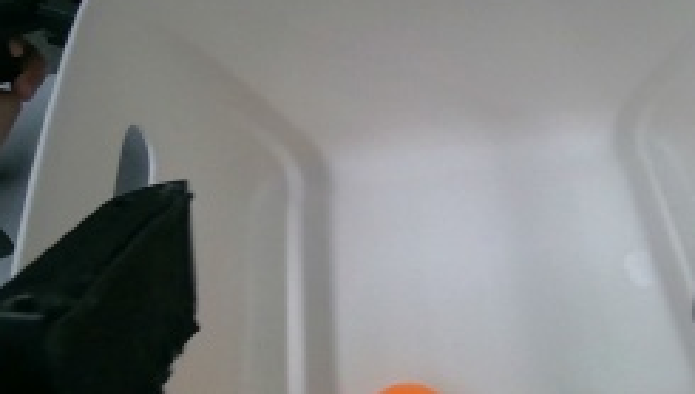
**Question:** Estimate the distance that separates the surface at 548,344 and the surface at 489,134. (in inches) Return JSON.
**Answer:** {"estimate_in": 4}

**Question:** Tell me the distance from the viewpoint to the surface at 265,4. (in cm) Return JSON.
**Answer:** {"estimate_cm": 24}

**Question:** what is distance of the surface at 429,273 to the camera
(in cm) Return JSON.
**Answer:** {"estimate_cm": 30}

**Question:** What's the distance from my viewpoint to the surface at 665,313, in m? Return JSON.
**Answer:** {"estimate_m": 0.28}

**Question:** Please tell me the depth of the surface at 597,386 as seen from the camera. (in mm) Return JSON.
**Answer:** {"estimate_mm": 263}

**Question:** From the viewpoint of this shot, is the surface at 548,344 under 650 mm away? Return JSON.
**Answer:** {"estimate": true}

